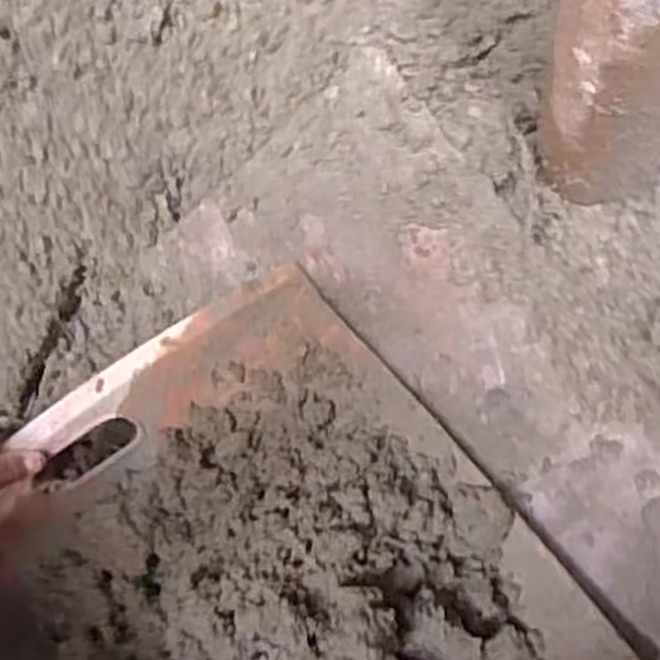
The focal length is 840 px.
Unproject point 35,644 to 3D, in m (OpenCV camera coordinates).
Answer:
(-0.204, 0.225, 0.621)

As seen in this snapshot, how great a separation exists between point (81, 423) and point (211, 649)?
0.194 m

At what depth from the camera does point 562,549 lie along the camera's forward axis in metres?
0.561

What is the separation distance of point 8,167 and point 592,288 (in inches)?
18.65

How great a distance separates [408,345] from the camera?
60.8cm

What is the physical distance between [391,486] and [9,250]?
0.379 metres

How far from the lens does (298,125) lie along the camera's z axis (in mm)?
617

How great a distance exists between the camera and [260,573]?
1.734 ft

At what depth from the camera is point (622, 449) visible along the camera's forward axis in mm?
546

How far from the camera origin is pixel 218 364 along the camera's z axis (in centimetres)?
64.3

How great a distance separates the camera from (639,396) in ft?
1.747

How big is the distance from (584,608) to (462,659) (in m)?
0.089

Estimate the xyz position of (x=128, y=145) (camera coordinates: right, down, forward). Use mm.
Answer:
(-155, -144, 702)

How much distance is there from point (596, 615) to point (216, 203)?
15.68 inches

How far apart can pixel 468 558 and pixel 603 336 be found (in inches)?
7.00

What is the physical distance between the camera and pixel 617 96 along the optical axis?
0.390 meters

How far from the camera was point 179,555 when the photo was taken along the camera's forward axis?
61.4 centimetres

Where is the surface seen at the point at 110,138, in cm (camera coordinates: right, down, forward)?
(-16.9, -15.1, 70.6)
